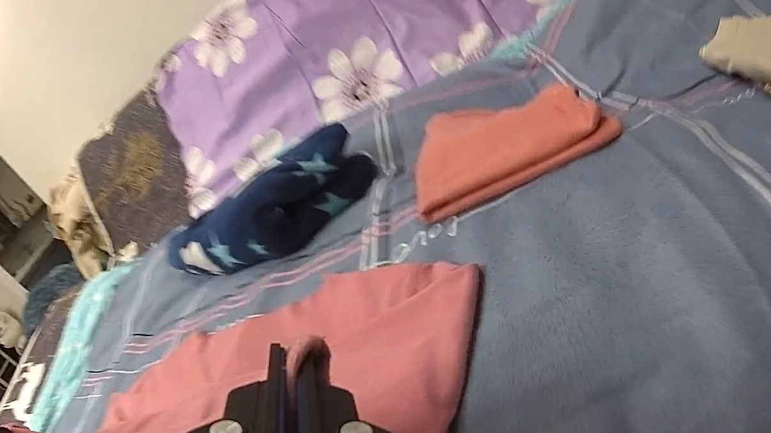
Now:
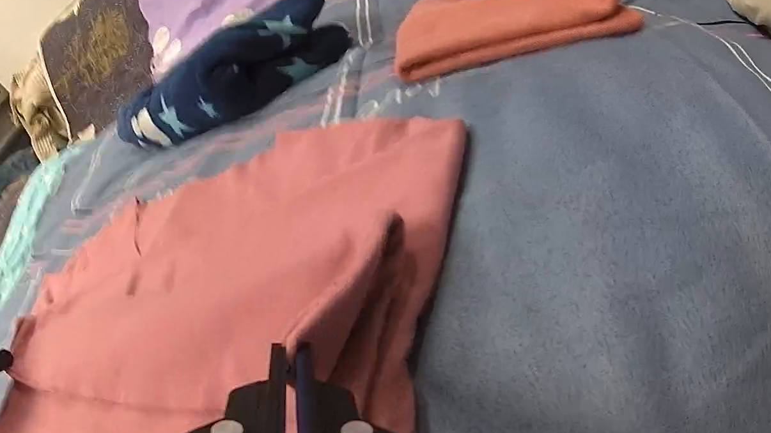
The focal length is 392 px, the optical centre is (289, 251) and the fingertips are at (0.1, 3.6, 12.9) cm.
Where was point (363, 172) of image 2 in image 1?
[401, 315]
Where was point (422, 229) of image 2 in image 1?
[449, 365]
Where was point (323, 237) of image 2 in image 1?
[373, 372]
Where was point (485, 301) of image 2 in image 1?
[496, 412]
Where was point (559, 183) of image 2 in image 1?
[551, 311]
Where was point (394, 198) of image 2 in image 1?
[426, 338]
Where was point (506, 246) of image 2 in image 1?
[511, 367]
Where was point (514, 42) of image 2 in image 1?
[517, 175]
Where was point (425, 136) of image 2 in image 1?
[448, 282]
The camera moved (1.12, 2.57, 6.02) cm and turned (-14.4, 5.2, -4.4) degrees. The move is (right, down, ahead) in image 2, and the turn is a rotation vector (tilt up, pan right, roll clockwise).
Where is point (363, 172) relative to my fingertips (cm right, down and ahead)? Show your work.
In image 1: (401, 315)
Lens distortion: too large to triangulate
Depth by eye ≈ 21.2 cm
Right of the camera ≈ 4.1 cm
Down from the camera ≈ -4.4 cm
Offset = (right, down, depth) - fingertips = (4.1, -4.4, 21.2) - (0.1, 3.6, 12.9) = (4.0, -8.0, 8.3) cm
Between the fingers? no
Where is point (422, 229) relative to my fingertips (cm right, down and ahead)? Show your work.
In image 1: (449, 365)
Lens distortion: too large to triangulate
Depth by eye ≈ 16.4 cm
Right of the camera ≈ 5.8 cm
Down from the camera ≈ -1.0 cm
Offset = (right, down, depth) - fingertips = (5.8, -1.0, 16.4) - (0.1, 3.6, 12.9) = (5.7, -4.6, 3.5) cm
Between the fingers? no
